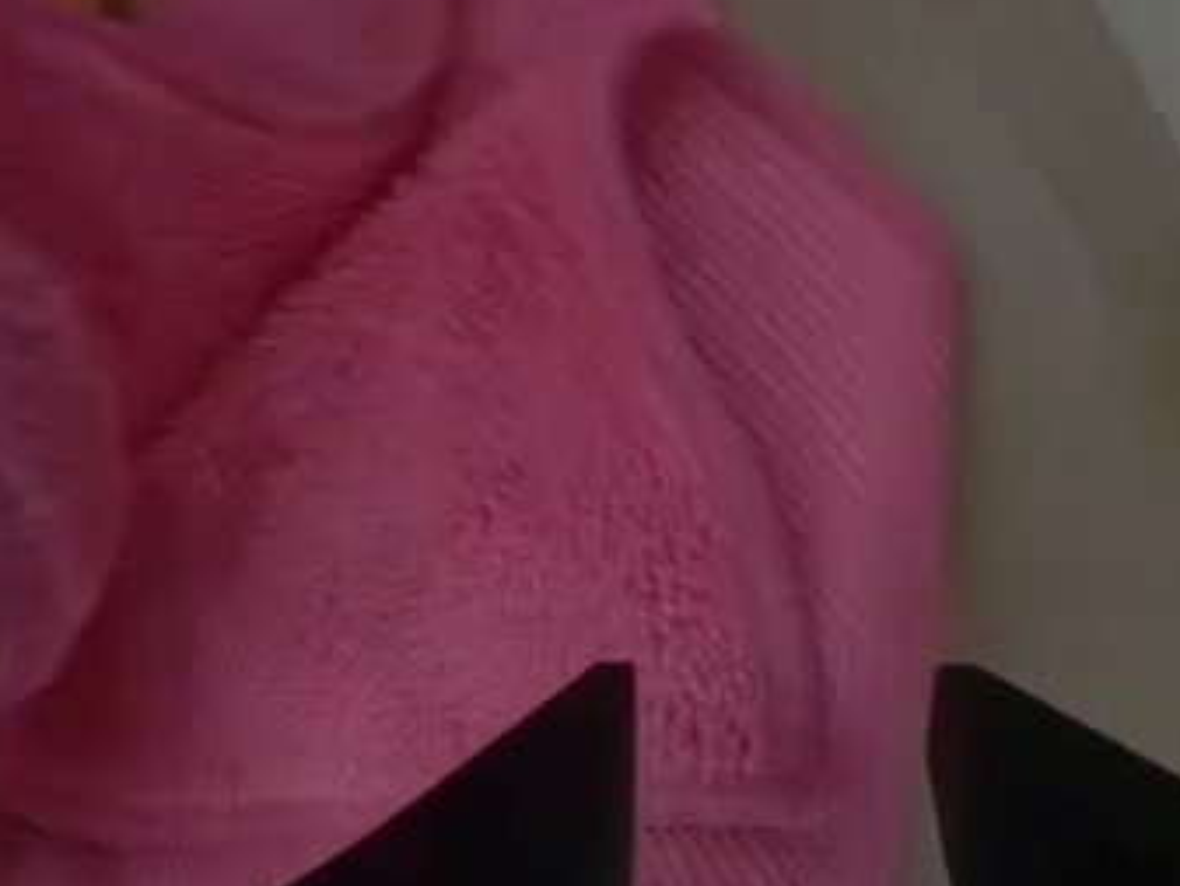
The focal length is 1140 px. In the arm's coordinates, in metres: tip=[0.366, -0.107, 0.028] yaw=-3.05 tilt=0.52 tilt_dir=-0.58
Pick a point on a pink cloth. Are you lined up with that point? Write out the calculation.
Pink cloth: pixel (250, 372)
Where the gripper would land: (859, 698)
Offset right in the picture ~ -0.079 m
Offset up in the picture ~ 0.038 m
Picture right, in the arm's axes = (cos(yaw), sin(yaw)) = (cos(-3.05), sin(-3.05)) = (-0.996, -0.091)
Picture up, in the arm's axes = (-sin(yaw), cos(yaw)) = (0.091, -0.996)
Move = offset right * picture right + offset up * picture up = -0.079 * (-0.996, -0.091) + 0.038 * (0.091, -0.996) = (0.082, -0.031) m
New position = tip + move = (0.366, -0.107) + (0.082, -0.031) = (0.448, -0.138) m
Length of the move = sqrt(0.082**2 + (-0.031)**2) = 0.088 m
Lined up (within 0.02 m)? 0.088 >= 0.02, so no
